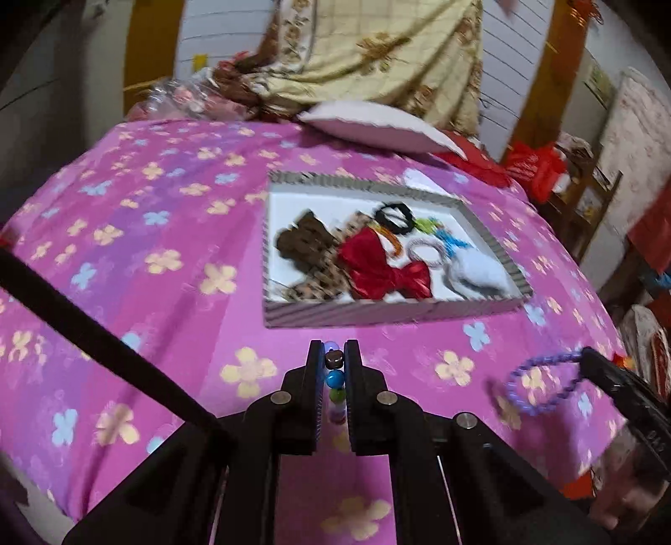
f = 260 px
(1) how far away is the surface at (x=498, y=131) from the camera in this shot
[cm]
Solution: approx. 101.0 centimetres
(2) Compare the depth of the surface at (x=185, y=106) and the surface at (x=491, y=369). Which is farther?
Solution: the surface at (x=185, y=106)
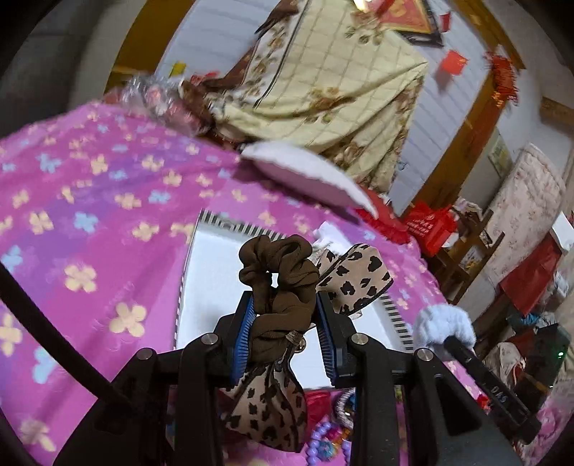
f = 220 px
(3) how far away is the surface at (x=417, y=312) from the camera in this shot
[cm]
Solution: approx. 45.2 centimetres
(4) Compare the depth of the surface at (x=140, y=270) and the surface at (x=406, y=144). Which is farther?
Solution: the surface at (x=406, y=144)
